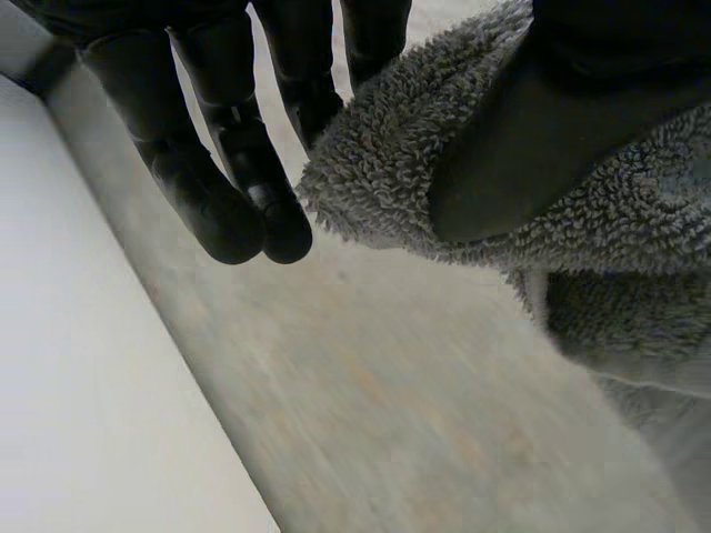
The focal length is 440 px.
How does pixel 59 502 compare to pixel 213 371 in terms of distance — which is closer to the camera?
pixel 59 502

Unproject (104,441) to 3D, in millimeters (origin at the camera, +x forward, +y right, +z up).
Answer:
(509, -296, -202)

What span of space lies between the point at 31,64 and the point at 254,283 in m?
0.95

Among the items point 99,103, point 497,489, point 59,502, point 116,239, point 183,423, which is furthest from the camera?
point 99,103

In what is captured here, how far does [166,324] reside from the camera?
0.77 meters

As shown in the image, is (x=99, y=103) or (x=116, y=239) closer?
(x=116, y=239)

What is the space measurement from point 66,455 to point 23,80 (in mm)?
1095

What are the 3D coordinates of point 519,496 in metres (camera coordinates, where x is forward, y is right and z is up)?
(0.502, 0.189, -0.264)

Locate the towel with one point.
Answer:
(388, 156)

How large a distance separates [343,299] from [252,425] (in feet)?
0.78

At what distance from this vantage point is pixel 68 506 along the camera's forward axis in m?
0.43

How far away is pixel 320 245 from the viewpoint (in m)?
0.71

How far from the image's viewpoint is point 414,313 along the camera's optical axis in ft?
2.01

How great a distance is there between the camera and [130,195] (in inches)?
36.59

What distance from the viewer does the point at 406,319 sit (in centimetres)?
61.6

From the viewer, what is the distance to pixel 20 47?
3.549ft

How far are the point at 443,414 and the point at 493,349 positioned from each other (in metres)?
0.11

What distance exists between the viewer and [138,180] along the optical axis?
0.94 m
